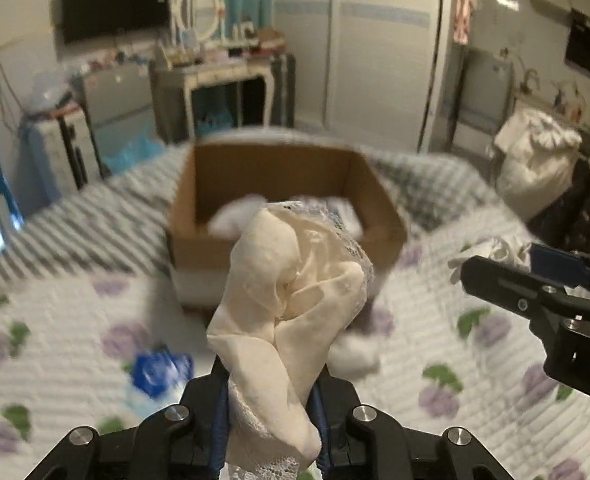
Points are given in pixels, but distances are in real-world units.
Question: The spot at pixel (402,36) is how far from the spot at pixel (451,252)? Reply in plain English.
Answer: As the crow flies, the spot at pixel (451,252) to the spot at pixel (402,36) is 204.9 cm.

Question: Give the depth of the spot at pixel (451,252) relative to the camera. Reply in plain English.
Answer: The distance from the camera to the spot at pixel (451,252) is 38.9 cm.

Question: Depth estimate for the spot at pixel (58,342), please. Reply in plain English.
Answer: The spot at pixel (58,342) appears at a camera distance of 23.4 cm.

